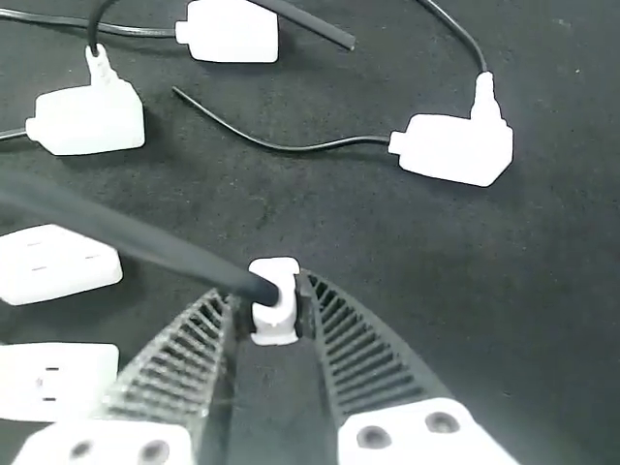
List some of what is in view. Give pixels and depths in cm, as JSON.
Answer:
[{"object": "small white plug", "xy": [275, 325], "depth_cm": 11.9}]

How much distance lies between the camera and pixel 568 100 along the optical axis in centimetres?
24.6

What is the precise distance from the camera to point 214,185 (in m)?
0.230

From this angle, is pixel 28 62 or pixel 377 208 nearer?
pixel 377 208

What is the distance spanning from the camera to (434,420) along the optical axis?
0.078 metres

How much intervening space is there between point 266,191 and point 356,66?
9.2cm

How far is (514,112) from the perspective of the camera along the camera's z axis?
244mm

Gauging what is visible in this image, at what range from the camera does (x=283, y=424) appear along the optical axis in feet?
0.639

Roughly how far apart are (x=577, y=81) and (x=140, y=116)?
0.795 feet

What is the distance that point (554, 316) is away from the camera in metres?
0.209

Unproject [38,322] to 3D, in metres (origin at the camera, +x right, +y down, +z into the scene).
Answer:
(-0.126, 0.045, 0.208)

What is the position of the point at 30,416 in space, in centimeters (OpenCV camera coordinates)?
(-11.3, 7.9, 18.1)

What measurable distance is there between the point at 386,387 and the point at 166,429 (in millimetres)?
41

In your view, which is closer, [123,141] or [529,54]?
[123,141]

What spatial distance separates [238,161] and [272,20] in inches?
3.00

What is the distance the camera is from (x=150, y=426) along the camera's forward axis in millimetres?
74

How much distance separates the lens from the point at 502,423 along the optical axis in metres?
0.195

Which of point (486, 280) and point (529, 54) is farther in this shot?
point (529, 54)
